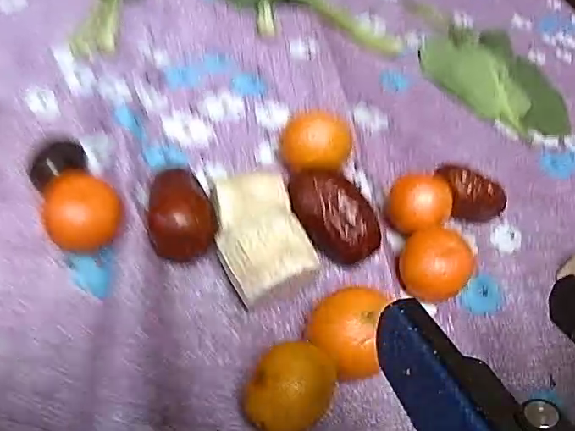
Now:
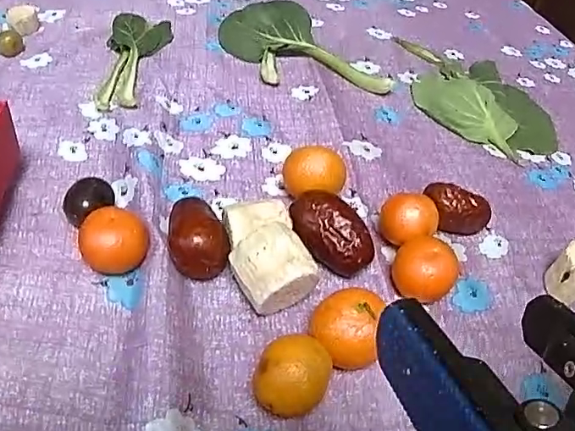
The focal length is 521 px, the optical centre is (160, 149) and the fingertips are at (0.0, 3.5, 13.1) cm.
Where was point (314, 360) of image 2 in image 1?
[314, 373]
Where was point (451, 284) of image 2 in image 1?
[464, 282]
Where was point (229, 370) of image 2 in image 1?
[211, 375]
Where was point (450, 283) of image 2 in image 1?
[463, 281]
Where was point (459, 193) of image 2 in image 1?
[474, 177]
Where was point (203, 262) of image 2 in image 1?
[185, 244]
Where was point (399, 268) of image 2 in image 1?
[408, 261]
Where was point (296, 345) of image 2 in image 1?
[295, 355]
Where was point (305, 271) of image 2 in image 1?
[304, 263]
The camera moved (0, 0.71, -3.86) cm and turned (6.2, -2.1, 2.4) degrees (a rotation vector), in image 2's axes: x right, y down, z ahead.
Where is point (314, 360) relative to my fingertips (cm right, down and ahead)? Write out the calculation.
In image 1: (314, 373)
Lens distortion: large, but it mostly cancels out here
Without the rotation = (314, 373) rotated by (-6.2, 2.1, -2.4) degrees = (355, 439)
Disparity in y = 439 - 360 = 79 px
Pixels from centre = 439 - 149 = 290 px
Depth = (focal length * move down - pixels from centre * move ahead) / disparity = (521 * 0.71 - 290 * (-3.86)) / 79 = (369.91 - (-1119.4)) / 79 = 1489.31 / 79 = 18.9 cm
Right of the camera: about 6.1 cm
Down from the camera: about 8.4 cm
Offset = (right, down, depth) - fingertips = (6.1, 8.4, 18.9) - (0.0, 3.5, 13.1) = (6.1, 4.9, 5.8) cm
Between the fingers? no
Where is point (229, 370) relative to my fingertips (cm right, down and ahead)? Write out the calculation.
In image 1: (211, 375)
Lens distortion: large, but it mostly cancels out here
Without the rotation = (211, 375) rotated by (-6.2, 2.1, -2.4) degrees = (245, 444)
Disparity in y = 444 - 370 = 74 px
Pixels from centre = 444 - 149 = 295 px
Depth = (focal length * move down - pixels from centre * move ahead) / disparity = (521 * 0.71 - 295 * (-3.86)) / 74 = (369.91 - (-1138.7)) / 74 = 1508.61 / 74 = 20.4 cm
Right of the camera: about 2.9 cm
Down from the camera: about 9.3 cm
Offset = (right, down, depth) - fingertips = (2.9, 9.3, 20.4) - (0.0, 3.5, 13.1) = (2.9, 5.8, 7.3) cm
Between the fingers? no
